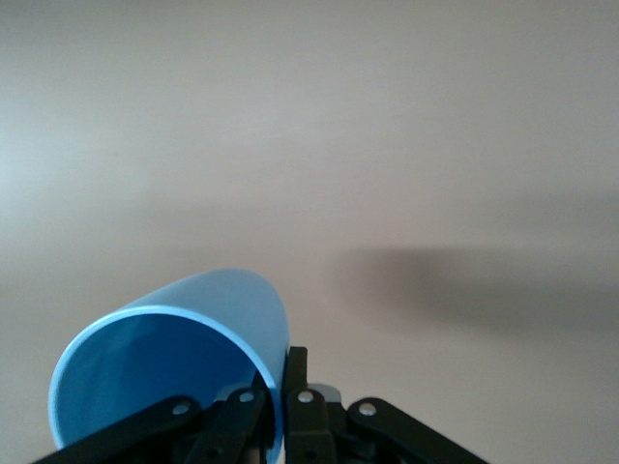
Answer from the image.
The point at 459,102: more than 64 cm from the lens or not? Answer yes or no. no
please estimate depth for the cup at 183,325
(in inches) 7.8 in
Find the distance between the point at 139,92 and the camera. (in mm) 406 mm
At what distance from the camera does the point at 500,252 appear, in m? 0.322 m
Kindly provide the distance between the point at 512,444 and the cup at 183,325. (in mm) 336 mm
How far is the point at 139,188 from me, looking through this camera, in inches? 17.0 in
